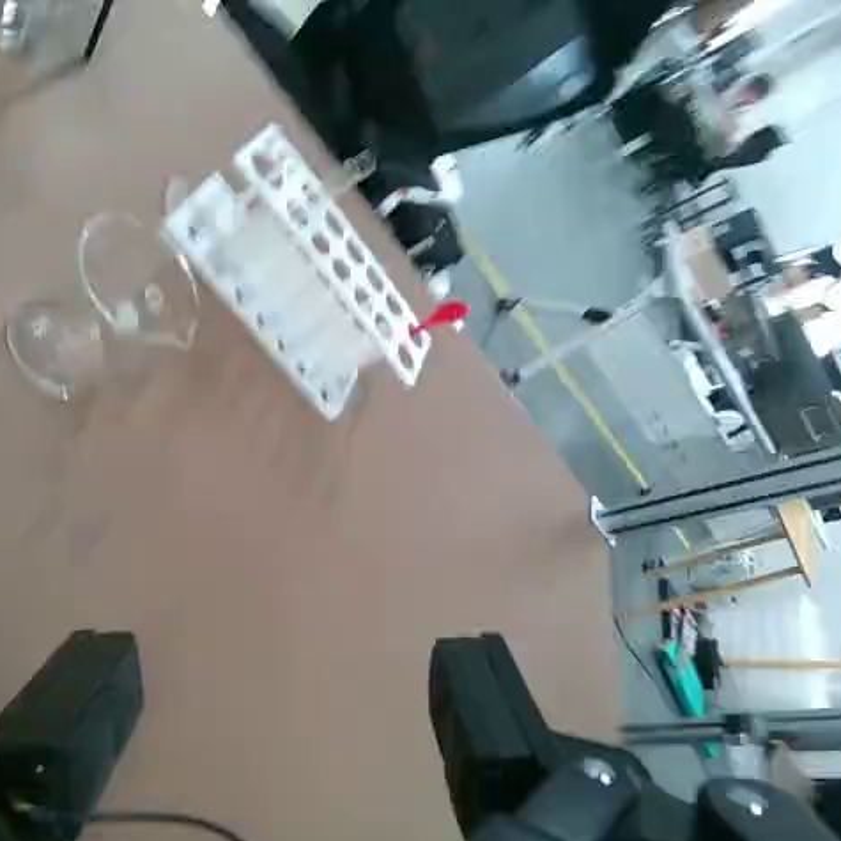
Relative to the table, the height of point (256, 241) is 4.6 centimetres.
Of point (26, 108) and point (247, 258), point (26, 108) is lower.
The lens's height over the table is 37.8 centimetres.
